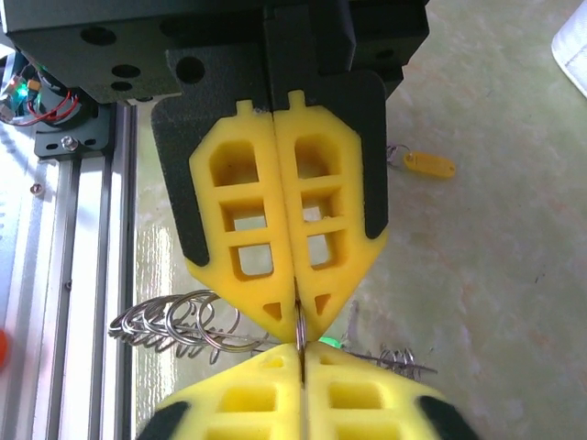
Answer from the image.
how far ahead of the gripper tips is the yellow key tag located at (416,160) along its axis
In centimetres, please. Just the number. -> 25.6
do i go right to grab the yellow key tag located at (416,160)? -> Yes.
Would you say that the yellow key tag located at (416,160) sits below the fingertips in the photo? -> No.
